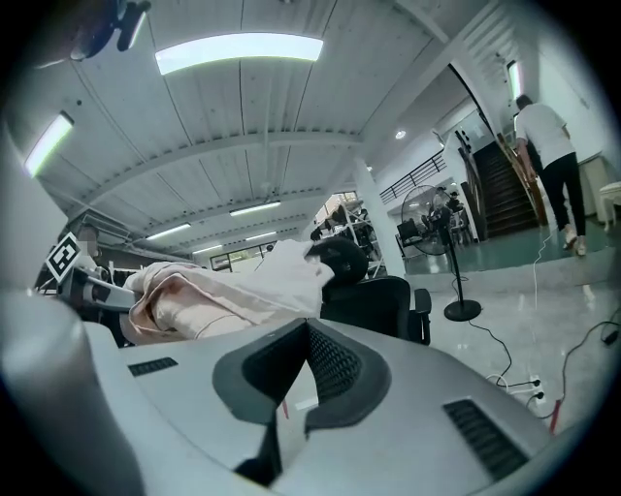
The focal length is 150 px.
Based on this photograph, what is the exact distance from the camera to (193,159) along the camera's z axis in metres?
1.477

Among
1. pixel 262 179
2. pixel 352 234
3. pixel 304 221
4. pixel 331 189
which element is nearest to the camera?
pixel 352 234

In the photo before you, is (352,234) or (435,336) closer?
(435,336)

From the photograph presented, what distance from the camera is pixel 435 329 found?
1158 mm

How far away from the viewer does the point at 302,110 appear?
4.905ft

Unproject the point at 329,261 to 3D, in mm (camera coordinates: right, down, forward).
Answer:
(47, 39, 369)

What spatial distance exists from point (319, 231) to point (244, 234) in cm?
247.6

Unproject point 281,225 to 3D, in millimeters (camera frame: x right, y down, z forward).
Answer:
(-940, -670, 4669)

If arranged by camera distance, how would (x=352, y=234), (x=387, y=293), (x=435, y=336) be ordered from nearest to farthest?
(x=387, y=293) → (x=435, y=336) → (x=352, y=234)

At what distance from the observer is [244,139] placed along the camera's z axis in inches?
63.58

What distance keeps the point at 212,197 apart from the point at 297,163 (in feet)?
6.369

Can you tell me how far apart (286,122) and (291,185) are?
1717 millimetres

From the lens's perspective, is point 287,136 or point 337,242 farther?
point 287,136

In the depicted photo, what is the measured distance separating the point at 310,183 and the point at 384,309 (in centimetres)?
356.9

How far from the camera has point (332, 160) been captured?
9.123 feet

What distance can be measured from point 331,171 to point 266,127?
6.866 feet

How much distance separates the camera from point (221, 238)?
165.90 inches

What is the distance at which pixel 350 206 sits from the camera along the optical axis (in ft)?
8.733

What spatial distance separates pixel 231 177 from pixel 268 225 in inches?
89.05

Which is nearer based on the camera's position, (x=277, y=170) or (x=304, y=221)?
(x=277, y=170)

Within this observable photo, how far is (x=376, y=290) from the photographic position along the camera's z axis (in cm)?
35.6

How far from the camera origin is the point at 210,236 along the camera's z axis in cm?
412.8

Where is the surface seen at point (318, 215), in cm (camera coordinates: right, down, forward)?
(25.2, -97.8, 464.9)
